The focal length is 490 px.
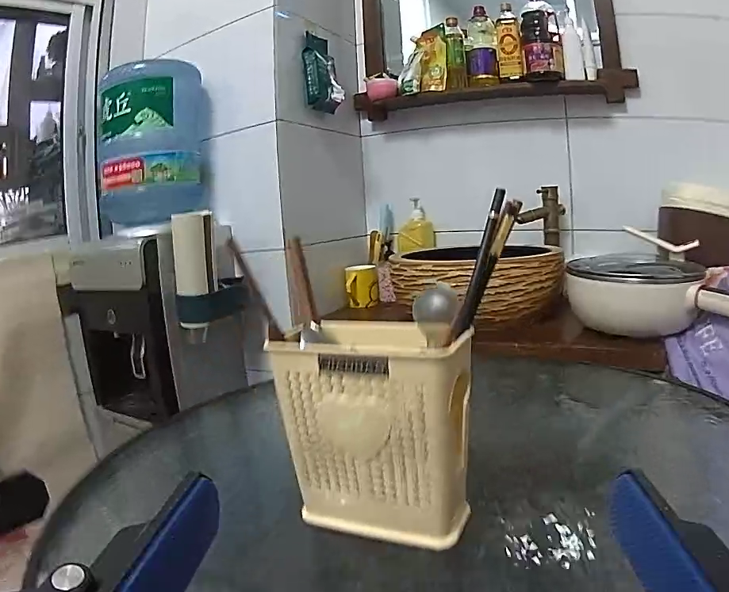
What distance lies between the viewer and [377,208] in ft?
4.710

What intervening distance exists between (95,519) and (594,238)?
1217 millimetres

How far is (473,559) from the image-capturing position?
1.014 feet

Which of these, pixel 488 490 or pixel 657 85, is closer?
pixel 488 490

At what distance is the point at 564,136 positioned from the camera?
1.154 m

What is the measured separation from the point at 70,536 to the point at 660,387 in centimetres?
72.3

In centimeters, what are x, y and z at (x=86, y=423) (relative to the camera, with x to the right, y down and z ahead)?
(-74.8, 32.0, 111.4)

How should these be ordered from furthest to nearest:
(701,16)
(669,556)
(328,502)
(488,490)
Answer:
(701,16) → (488,490) → (328,502) → (669,556)

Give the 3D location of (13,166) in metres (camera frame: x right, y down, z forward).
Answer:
(-0.908, -0.348, 0.984)

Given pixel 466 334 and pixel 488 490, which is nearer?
pixel 466 334

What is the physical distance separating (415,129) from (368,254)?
39.3 cm

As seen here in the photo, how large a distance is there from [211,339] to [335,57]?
2.732ft

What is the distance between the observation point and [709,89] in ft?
3.094

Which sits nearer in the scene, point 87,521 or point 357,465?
point 357,465

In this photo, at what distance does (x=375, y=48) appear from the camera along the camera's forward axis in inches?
51.98

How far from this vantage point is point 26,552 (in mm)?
456

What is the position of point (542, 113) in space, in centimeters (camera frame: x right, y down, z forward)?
(45.7, -49.1, 116.8)

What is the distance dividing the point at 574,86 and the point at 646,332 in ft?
2.169

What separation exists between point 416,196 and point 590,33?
2.234 ft

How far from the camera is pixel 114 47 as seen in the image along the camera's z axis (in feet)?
3.786

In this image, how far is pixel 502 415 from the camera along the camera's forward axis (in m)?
0.558

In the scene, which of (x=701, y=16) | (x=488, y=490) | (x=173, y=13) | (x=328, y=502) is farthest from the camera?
(x=173, y=13)

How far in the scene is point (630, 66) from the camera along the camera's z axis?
3.394 ft
